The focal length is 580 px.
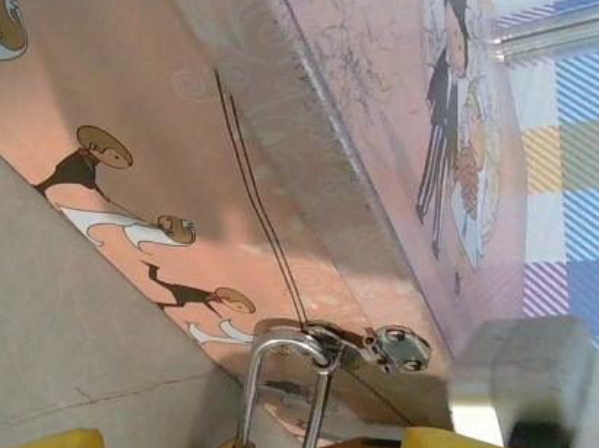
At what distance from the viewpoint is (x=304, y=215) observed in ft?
0.388

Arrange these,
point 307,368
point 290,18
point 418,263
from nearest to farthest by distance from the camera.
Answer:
point 290,18
point 418,263
point 307,368

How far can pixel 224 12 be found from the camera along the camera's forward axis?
0.087 m

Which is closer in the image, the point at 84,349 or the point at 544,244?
the point at 84,349

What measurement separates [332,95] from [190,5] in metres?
0.028

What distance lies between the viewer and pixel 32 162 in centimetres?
13.0

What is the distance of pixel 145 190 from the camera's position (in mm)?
126

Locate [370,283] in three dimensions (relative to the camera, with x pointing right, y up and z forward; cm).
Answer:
(1.6, -1.4, 13.2)

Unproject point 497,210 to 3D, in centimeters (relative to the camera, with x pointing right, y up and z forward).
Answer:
(7.6, 0.5, 23.0)

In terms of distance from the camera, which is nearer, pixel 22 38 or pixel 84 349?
pixel 22 38

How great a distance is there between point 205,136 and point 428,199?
0.062 m

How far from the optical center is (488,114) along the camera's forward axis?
23.2cm

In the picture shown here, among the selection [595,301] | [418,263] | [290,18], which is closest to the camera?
[290,18]

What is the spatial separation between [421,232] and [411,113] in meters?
0.028

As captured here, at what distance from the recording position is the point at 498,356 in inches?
4.96

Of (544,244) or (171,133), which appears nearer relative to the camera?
(171,133)

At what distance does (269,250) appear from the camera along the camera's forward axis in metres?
0.132

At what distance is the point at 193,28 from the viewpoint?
0.294 ft

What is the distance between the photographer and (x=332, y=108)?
0.099m

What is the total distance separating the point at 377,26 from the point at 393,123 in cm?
2.0

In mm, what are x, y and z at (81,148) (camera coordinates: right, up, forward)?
(-47, 16, 120)

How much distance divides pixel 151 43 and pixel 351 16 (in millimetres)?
39

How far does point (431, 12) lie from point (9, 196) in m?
0.123
